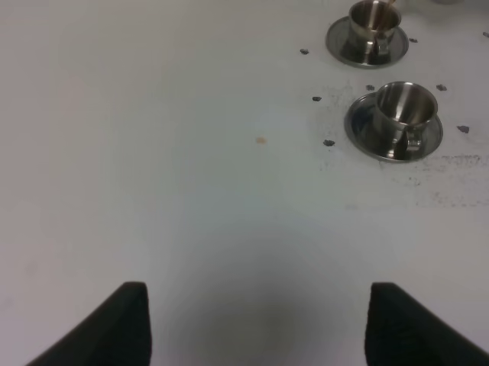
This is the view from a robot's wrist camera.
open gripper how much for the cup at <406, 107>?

~5.2 cm

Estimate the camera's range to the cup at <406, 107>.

~46.1 cm

